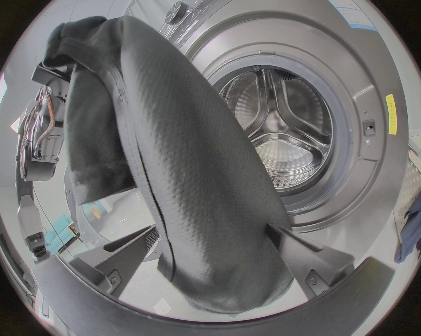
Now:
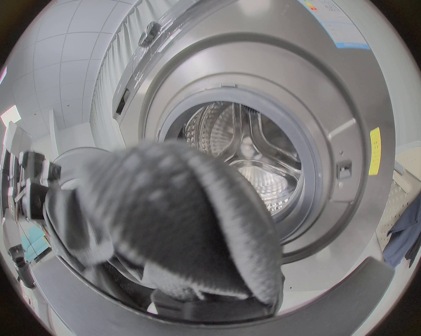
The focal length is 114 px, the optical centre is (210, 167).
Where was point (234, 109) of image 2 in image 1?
[259, 84]
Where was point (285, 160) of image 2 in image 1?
[311, 133]
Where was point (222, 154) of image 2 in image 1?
[247, 129]
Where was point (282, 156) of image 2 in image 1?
[308, 129]
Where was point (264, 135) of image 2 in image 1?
[290, 108]
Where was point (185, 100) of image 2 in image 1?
[224, 67]
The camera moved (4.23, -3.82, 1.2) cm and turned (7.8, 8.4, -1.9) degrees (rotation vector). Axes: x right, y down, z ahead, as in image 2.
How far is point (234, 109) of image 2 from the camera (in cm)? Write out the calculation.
In image 1: (259, 84)
Lens distortion: too large to triangulate
Estimated depth ≈ 40.3 cm
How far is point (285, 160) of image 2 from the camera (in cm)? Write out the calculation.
In image 1: (311, 133)
Lens distortion: too large to triangulate
Estimated depth ≈ 37.7 cm
